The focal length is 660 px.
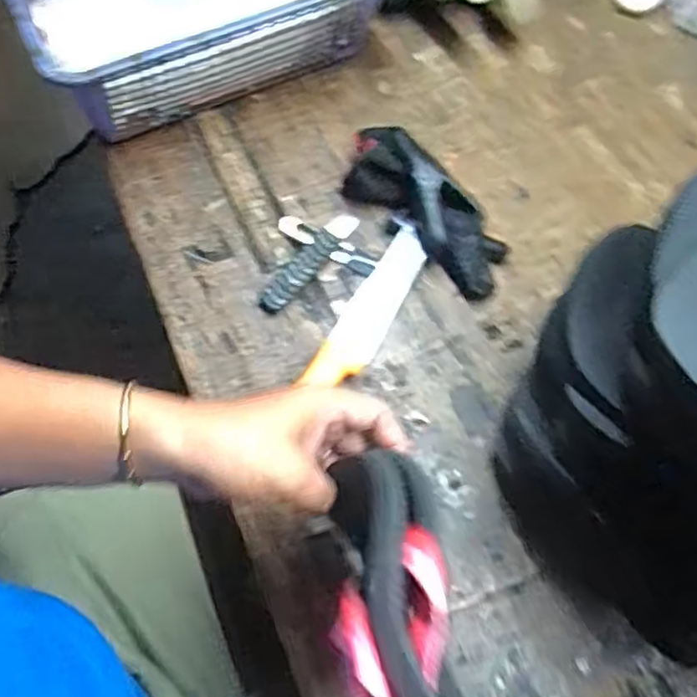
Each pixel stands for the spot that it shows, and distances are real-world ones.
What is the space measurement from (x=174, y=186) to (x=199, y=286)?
0.120 metres

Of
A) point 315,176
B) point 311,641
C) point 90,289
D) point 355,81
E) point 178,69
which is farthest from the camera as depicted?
point 90,289

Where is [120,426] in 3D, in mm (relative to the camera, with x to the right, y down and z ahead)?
(-131, 44, 365)

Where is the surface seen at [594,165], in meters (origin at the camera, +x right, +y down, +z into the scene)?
(0.238, -0.183, 0.673)

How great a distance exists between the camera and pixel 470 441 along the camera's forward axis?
536 mm

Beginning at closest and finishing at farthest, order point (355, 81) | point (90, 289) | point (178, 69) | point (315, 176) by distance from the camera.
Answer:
point (178, 69) → point (315, 176) → point (355, 81) → point (90, 289)

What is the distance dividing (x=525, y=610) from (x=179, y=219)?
425 millimetres

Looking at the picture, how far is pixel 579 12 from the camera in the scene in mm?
753

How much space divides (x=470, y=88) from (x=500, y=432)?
373 millimetres

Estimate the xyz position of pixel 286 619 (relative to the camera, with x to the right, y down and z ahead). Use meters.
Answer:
(-0.047, 0.190, 0.480)

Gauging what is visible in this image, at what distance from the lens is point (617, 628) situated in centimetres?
48.8

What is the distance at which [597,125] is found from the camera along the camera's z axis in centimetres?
69.2

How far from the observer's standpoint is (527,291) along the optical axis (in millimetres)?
599

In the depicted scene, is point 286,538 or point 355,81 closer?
point 286,538

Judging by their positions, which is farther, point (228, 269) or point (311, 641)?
point (228, 269)

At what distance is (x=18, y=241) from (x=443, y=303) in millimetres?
1223

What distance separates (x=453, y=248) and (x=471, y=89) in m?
0.227

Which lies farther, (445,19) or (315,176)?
(445,19)

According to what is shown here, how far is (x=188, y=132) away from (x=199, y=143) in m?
0.018

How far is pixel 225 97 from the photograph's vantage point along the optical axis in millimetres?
647

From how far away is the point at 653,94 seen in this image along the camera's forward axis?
0.716 meters

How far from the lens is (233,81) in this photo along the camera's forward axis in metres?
0.631

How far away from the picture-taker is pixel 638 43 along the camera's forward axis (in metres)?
0.742
